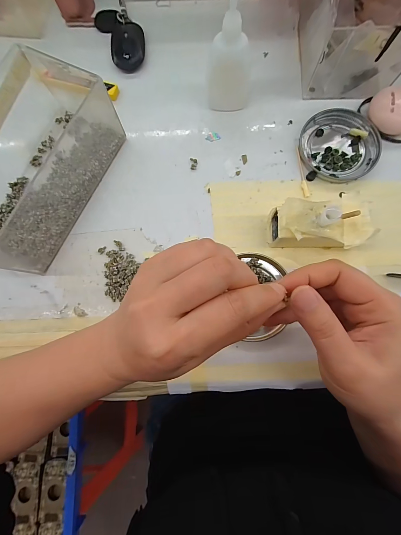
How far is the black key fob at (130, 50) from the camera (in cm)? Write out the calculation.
Edges: (127, 22), (127, 73)
Real size ≈ 6.0 cm
Apparent size = 73 - 22 = 51 px
Focal length ≈ 250 px
Depth = focal length · real size / apparent size = 250 · 6.0 / 51 = 29.4 cm
